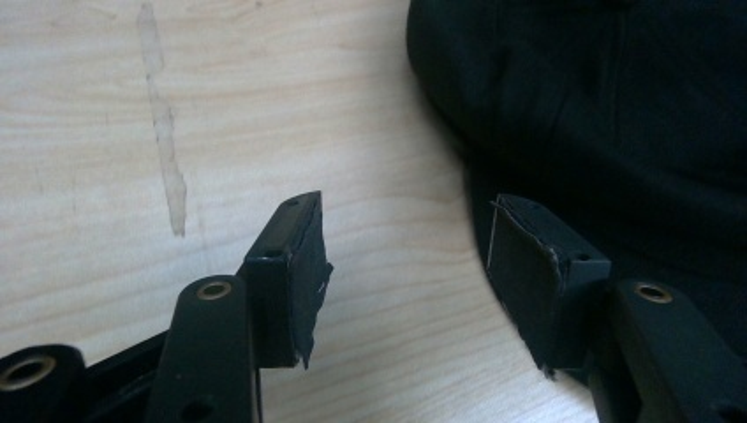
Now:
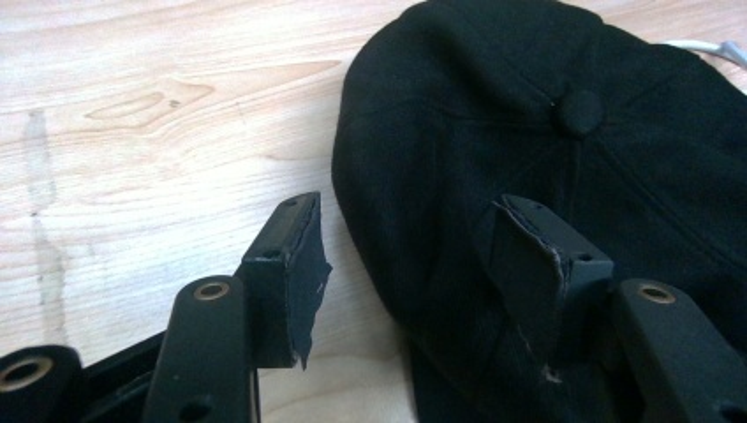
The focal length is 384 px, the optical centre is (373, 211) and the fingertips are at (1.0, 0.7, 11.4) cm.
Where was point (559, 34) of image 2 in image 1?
out of view
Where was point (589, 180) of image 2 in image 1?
[632, 51]
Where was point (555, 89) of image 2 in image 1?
out of view
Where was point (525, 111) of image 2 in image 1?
out of view
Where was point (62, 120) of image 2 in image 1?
[167, 12]
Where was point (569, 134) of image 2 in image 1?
[614, 6]
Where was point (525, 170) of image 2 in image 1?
[573, 45]
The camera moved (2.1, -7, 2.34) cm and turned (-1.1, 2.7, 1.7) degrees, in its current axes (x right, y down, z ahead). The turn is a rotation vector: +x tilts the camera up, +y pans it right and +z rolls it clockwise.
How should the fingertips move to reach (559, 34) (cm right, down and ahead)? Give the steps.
Same point in image 1: out of view, so can't triangulate
Estimated depth ≈ 17.9 cm
Right of the camera ≈ 8.7 cm
Down from the camera ≈ -8.4 cm
Offset = (right, down, depth) - fingertips = (8.7, -8.4, 17.9) - (1.0, 0.7, 11.4) = (7.7, -9.1, 6.5) cm
Between the fingers? no
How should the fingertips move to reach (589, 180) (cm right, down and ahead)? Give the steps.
Same point in image 1: (632, 51)
Lens distortion: small
With the camera's turn undone = (632, 51) rotated by (1.1, -2.7, -1.7) degrees = (604, 40)
Parallax in y = 40 - 180 = -140 px
Pixels from centre = 40 - 211 = -171 px
Depth = (focal length * move down - pixels from centre * move ahead) / parallax = (384 * (-7) - (-171) * 2.34) / (-140) = (-2688 - (-400.14)) / (-140) = -2287.86 / (-140) = 16.3 cm
Right of the camera = (x - centre x) * depth / focal length = (589 - 373) * 16.3 / 384 = 9.2 cm
Down from the camera = (y - centre y) * depth / focal length = (180 - 211) * 16.3 / 384 = -1.3 cm
Offset = (right, down, depth) - fingertips = (9.2, -1.3, 16.3) - (1.0, 0.7, 11.4) = (8.2, -2.0, 4.9) cm
Between the fingers? no
